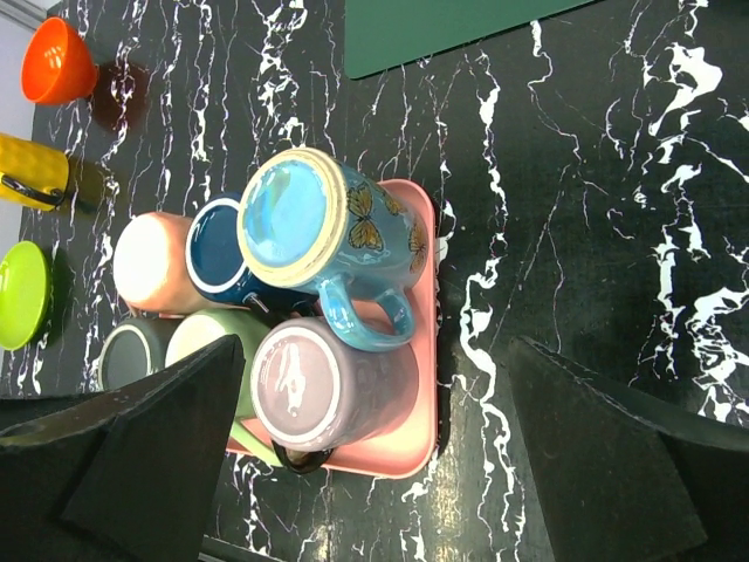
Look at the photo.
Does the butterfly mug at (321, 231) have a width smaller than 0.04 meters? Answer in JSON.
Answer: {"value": false}
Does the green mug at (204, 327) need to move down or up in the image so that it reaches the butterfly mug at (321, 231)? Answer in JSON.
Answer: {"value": "up"}
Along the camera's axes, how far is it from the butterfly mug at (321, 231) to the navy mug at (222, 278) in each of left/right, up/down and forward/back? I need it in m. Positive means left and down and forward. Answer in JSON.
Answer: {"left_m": 0.080, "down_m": 0.024, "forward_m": 0.077}
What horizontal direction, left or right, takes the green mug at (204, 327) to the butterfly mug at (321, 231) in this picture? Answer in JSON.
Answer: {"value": "right"}
